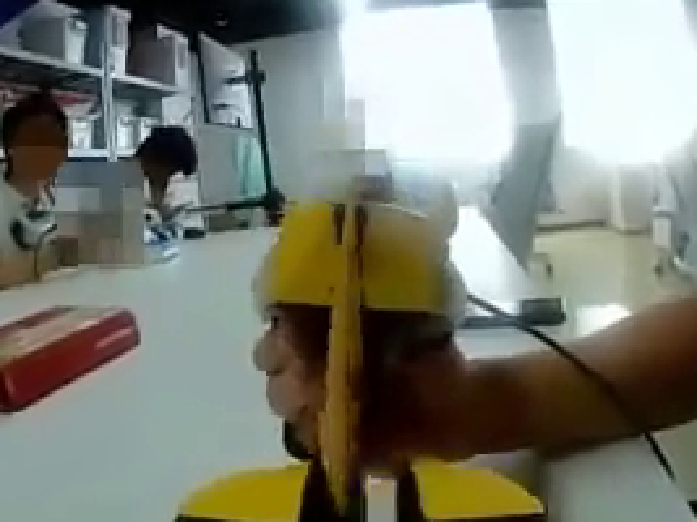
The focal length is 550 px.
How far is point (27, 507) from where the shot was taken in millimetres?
302

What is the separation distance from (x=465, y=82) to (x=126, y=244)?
3.907 meters

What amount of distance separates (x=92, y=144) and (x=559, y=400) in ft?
11.970

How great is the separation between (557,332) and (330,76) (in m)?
4.692

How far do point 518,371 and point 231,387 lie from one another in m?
0.296

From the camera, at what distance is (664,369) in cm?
31.4

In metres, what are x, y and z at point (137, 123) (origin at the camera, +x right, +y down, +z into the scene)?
(-1.641, -1.022, 3.935)

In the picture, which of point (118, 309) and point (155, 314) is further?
point (155, 314)

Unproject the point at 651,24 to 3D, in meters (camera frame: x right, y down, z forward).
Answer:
(2.857, -2.190, 4.285)

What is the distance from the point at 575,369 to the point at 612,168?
4813mm

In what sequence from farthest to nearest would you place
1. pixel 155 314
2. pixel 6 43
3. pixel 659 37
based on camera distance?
pixel 659 37, pixel 6 43, pixel 155 314

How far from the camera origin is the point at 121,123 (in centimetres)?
372.0

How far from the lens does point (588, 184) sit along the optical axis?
15.147ft

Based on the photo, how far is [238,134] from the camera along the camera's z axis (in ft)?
7.031

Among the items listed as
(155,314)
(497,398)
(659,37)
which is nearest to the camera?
(497,398)

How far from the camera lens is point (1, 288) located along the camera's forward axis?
123.2 cm

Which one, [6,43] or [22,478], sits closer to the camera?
[22,478]

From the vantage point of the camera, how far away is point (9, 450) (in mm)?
383

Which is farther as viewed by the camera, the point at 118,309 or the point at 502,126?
the point at 502,126

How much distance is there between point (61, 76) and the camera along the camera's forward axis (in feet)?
9.828

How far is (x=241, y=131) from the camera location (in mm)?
2161

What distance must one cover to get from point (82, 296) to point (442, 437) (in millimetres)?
991

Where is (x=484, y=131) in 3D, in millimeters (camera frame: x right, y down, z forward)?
(1185, -1123, 4629)
